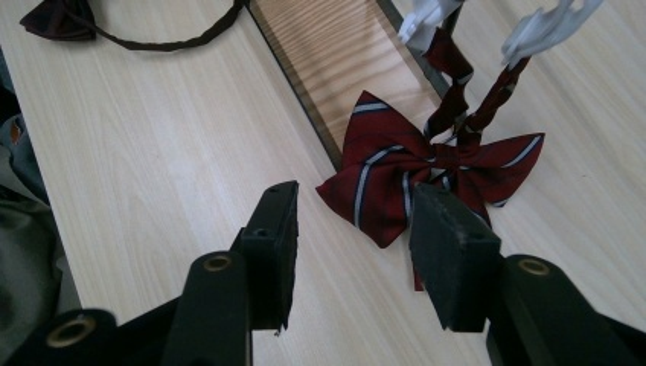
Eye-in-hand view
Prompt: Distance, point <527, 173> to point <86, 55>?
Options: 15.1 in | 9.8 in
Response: 15.1 in

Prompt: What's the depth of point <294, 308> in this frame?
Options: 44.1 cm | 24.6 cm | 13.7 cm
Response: 24.6 cm

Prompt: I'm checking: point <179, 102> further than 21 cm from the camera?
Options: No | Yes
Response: Yes

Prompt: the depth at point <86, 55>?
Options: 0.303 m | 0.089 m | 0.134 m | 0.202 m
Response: 0.303 m

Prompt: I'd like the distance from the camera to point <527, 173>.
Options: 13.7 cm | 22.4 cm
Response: 22.4 cm

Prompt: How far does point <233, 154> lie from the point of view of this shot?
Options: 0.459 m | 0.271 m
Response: 0.271 m

